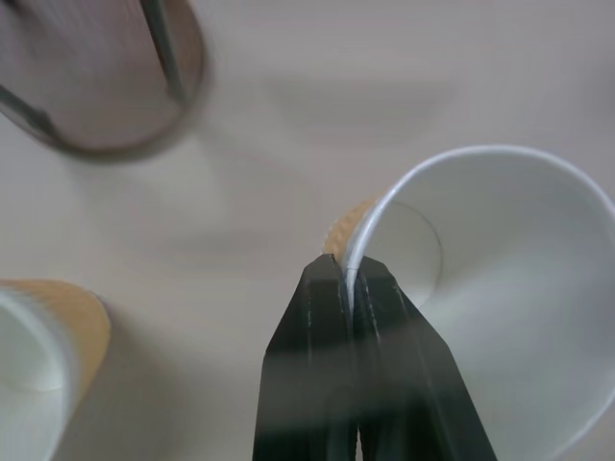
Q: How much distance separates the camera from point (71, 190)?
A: approx. 19.3 cm
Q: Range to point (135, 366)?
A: approx. 19.8 cm
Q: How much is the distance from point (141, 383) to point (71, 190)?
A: approx. 10.7 cm
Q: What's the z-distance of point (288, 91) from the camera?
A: approx. 22.5 cm
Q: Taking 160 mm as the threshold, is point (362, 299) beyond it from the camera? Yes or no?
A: no
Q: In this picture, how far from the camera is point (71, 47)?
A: approx. 19.2 cm
